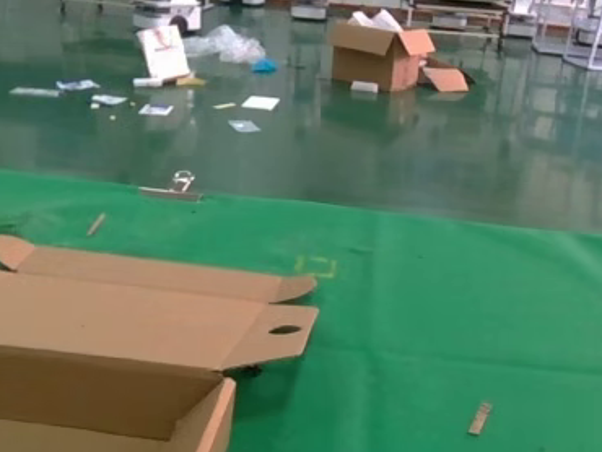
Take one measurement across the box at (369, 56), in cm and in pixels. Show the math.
Real span ~ 55.5 cm
Edges: (334, 53), (418, 61)
Apparent span = sqrt((418 - 334)**2 + (61 - 53)**2) = 84 px
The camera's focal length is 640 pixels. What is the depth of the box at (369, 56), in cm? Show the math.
Depth = focal length * real span / apparent span = 640 * 55.5 / 84 = 422.9 cm
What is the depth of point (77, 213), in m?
0.679
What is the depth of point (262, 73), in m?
4.401
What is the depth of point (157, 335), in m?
0.441
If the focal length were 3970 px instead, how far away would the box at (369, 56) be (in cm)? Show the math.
Depth = focal length * real span / apparent span = 3970 * 55.5 / 84 = 2623.0 cm
